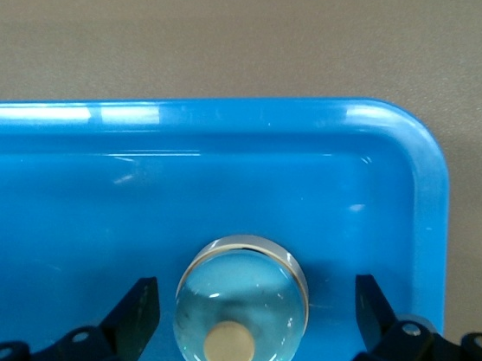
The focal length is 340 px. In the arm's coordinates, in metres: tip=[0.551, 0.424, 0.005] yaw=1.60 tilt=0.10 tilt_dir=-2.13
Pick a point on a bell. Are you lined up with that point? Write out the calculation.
Bell: at (241, 311)
Going straight down, the gripper lands at: (256, 281)
Offset right in the picture ≈ -0.002 m
Offset up in the picture ≈ 0.000 m
Picture right, in the arm's axes = (cos(yaw), sin(yaw)) = (cos(1.60), sin(1.60)) = (-0.029, 1.000)
Picture up, in the arm's axes = (-sin(yaw), cos(yaw)) = (-1.000, -0.029)
Move = offset right × picture right + offset up × picture up = -0.002 × (-0.029, 1.000) + 0.000 × (-1.000, -0.029) = (0.000, -0.002) m
New position = tip + move = (0.551, 0.424) + (0.000, -0.002) = (0.551, 0.422) m
Length of the move = √(0.000² + (-0.002)²) = 0.002 m
Lined up (within 0.02 m)? 0.002 < 0.02, so yes
